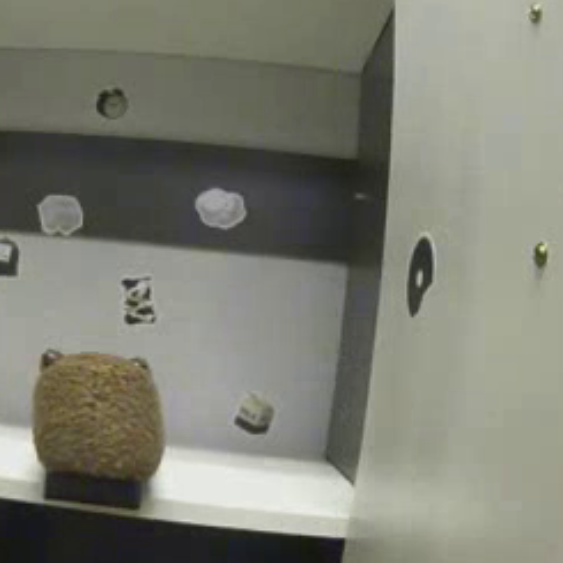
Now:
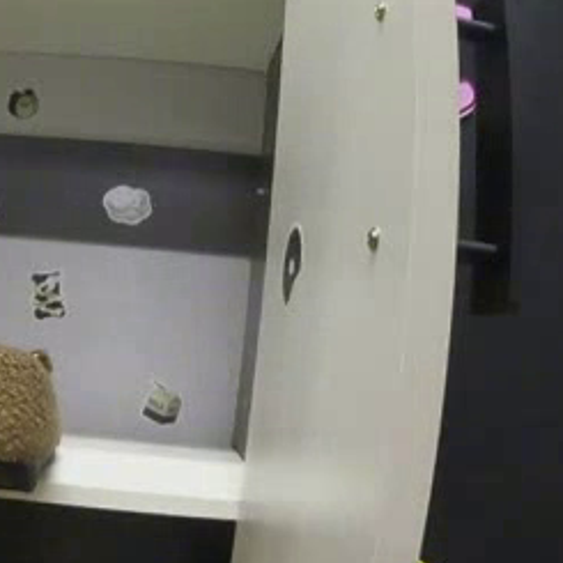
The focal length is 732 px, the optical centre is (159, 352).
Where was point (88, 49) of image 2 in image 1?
[179, 48]
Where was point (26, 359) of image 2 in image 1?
[134, 370]
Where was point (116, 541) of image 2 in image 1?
[219, 558]
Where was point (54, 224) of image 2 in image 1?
[144, 227]
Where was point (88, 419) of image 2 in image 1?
[182, 430]
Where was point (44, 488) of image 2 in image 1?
[149, 504]
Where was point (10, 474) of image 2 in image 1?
[117, 490]
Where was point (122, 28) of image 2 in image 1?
[216, 27]
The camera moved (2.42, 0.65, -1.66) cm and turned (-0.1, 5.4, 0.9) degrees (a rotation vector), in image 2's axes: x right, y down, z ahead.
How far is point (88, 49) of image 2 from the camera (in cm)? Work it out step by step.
In image 1: (179, 48)
Lens distortion: too large to triangulate
Depth ≈ 72.2 cm
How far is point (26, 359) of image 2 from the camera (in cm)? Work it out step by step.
In image 1: (134, 370)
Lens distortion: small
Corrected for the turn = (134, 370) rotated by (0.1, -5.4, -0.9) degrees = (65, 370)
Disparity in x = 65 - 26 = 39 px
Pixels from centre = 65 - 159 = -94 px
Depth = (focal length × move right - pixels from centre × move ahead) / disparity = (732 × 2.42 - (-94) × (-1.66)) / 39 = (1771.44 - 156.04) / 39 = 1615.4 / 39 = 41.4 cm
